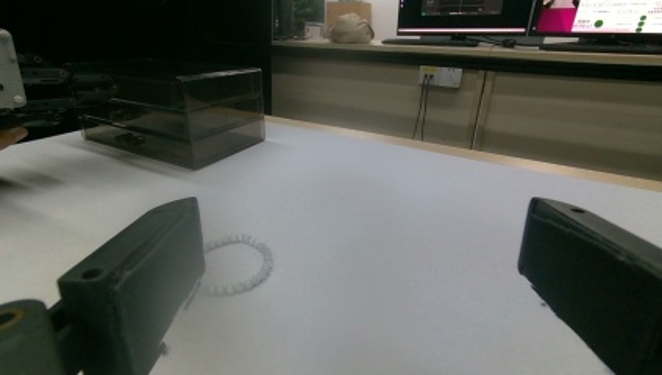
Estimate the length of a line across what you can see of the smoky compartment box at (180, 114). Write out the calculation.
True span ≈ 24.9 cm
Edge pixels: (80, 114), (263, 114)
Span in the image = 263 - 80 = 183 px
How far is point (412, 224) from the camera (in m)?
0.30
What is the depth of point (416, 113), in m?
1.51
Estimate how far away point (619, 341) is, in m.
0.06
